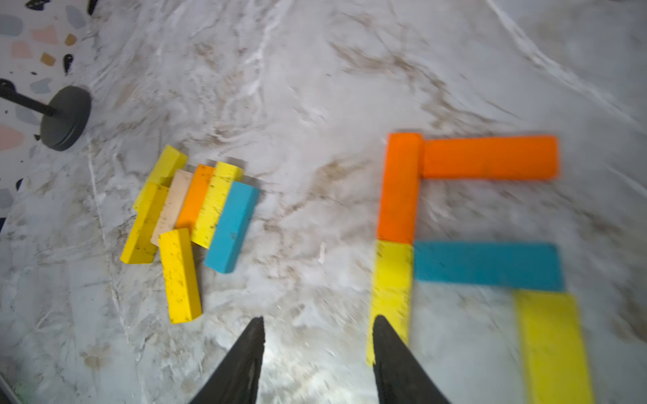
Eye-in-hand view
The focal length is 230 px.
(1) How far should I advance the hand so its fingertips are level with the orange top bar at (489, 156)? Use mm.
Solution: 108
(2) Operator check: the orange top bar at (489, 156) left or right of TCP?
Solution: right
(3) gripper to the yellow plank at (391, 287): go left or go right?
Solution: right
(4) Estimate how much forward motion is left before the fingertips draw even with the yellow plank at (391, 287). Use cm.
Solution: 6.9
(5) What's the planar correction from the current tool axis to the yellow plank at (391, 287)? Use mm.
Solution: right: 56, then down: 48
